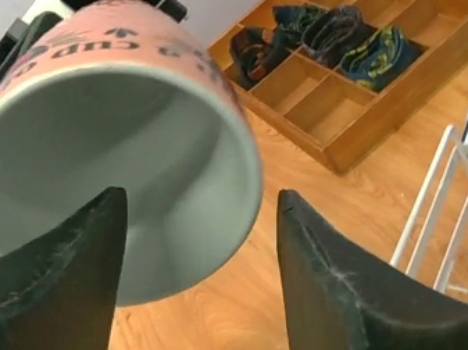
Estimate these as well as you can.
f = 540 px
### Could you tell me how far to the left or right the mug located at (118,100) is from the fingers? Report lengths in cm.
2.4 left

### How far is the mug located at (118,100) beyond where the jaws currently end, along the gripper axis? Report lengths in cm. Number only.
2.7

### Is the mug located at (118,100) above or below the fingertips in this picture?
above

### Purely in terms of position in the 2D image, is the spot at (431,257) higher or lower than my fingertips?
lower

